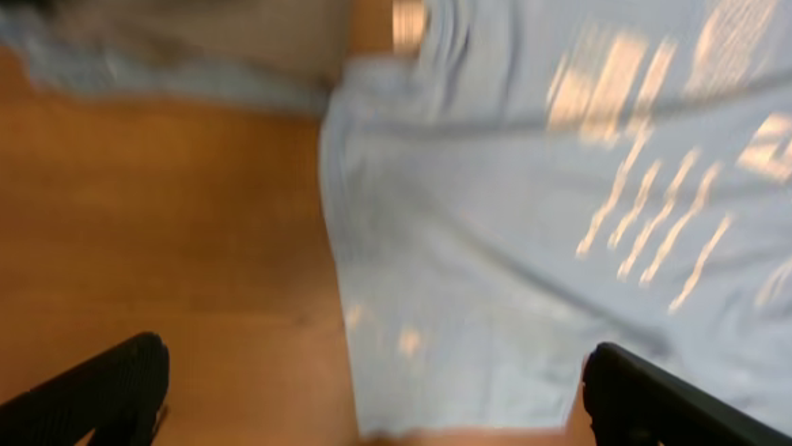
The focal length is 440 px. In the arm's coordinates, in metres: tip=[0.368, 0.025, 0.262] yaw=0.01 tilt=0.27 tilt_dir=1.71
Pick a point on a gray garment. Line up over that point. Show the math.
Gray garment: at (565, 166)
Going straight down, the gripper lands at: (391, 183)
Offset right in the picture ≈ 0.137 m
Offset up in the picture ≈ 0.016 m
Picture right, in the arm's axes = (cos(yaw), sin(yaw)) = (cos(0.01), sin(0.01)) = (1.000, 0.010)
Picture up, in the arm's axes = (-sin(yaw), cos(yaw)) = (-0.010, 1.000)
Move = offset right × picture right + offset up × picture up = 0.137 × (1.000, 0.010) + 0.016 × (-0.010, 1.000) = (0.137, 0.017) m
New position = tip + move = (0.368, 0.025) + (0.137, 0.017) = (0.505, 0.042) m
Length of the move = √(0.137² + 0.017²) = 0.138 m
Lined up already (within 0.02 m)? 0.138 ≥ 0.02, so no
